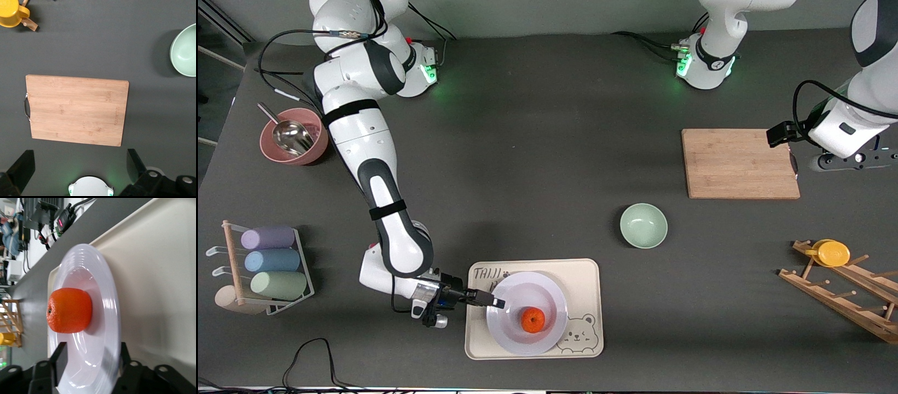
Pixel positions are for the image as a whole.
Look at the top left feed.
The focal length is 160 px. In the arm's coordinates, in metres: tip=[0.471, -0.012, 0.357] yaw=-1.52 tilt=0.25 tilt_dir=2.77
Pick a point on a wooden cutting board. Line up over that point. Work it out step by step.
Wooden cutting board: pixel (77, 109)
Where the gripper would land: (99, 84)
Gap right in the image ≈ -0.072 m
Gap up in the image ≈ -0.086 m
Image right, in the arm's axes = (cos(yaw), sin(yaw)) = (cos(-1.52), sin(-1.52)) = (0.051, -0.999)
Image up, in the arm's axes = (-sin(yaw), cos(yaw)) = (0.999, 0.051)
Move = gap right × image right + gap up × image up = -0.072 × (0.051, -0.999) + (-0.086) × (0.999, 0.051) = (-0.090, 0.068) m
Goal = tip + move = (0.471, -0.012) + (-0.090, 0.068) = (0.381, 0.056) m
Distance to move = √((-0.090)² + 0.068²) = 0.113 m
Lined up before the move (within 0.02 m)? 0.113 ≥ 0.02, so no
